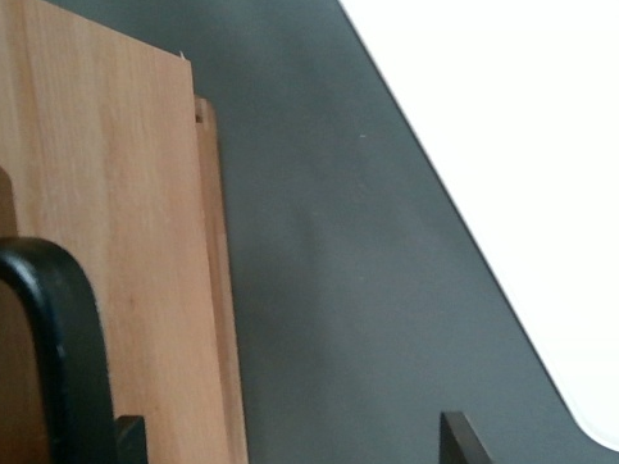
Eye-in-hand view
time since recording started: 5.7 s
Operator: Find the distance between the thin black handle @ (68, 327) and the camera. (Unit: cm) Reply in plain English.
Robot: The thin black handle @ (68, 327) sits 9.7 centimeters from the camera.
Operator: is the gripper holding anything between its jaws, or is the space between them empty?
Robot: the space between the jaws looks empty.
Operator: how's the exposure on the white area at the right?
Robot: overexposed, pretty much blown out
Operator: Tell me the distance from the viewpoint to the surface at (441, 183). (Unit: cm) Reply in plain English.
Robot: The surface at (441, 183) appears at a camera distance of 33.6 centimeters.
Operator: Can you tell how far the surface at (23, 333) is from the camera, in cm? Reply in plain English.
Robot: From the viewpoint of this photo, the surface at (23, 333) is 13.2 centimeters away.
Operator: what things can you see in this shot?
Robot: a wooden box or drawer with a curved black handle, a bright white panel, a dark grey surface and the dark tips of the gripper.
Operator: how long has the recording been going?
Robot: 5.7 seconds
